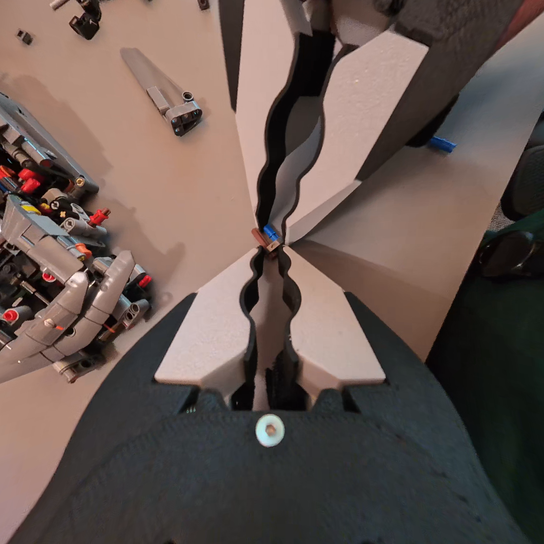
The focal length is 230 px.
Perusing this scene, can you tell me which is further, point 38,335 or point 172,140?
point 172,140

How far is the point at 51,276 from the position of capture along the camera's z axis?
0.127 m

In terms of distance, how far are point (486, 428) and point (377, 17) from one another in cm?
17.0

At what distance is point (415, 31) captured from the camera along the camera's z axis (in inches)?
2.46

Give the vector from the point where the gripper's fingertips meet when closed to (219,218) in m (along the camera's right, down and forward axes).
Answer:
(-0.037, -0.022, 0.008)

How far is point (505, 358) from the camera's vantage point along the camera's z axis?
0.104 meters

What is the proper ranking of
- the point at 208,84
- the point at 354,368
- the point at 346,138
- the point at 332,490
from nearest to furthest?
the point at 332,490
the point at 354,368
the point at 346,138
the point at 208,84

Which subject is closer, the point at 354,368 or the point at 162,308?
the point at 354,368

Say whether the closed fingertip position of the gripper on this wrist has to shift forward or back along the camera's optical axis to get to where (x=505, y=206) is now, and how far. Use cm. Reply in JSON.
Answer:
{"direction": "forward", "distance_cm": 5.7}

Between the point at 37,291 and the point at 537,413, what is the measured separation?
0.247m

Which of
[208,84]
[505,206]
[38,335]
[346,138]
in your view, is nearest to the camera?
[346,138]

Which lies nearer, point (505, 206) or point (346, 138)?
point (346, 138)

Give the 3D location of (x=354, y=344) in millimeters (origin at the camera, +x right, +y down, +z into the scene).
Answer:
(26, 23, 73)

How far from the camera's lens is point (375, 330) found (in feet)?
0.254

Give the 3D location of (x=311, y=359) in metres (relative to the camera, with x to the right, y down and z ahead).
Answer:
(0.012, 0.026, 0.068)

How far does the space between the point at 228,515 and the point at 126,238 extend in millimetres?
173

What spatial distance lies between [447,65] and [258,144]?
7.2 cm

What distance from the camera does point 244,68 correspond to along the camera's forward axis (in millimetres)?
94

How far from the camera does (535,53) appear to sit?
0.145 meters

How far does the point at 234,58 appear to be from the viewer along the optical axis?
94 millimetres

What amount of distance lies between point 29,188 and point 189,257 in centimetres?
10.0

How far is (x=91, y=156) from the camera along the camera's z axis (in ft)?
0.565

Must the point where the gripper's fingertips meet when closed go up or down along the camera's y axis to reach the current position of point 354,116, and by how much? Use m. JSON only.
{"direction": "up", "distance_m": 0.040}

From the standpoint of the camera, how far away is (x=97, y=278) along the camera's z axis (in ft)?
0.453

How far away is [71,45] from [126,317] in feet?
0.723

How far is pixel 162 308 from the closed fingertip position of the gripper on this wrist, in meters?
0.087

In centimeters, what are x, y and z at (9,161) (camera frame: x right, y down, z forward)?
(-18.5, -7.7, 16.1)
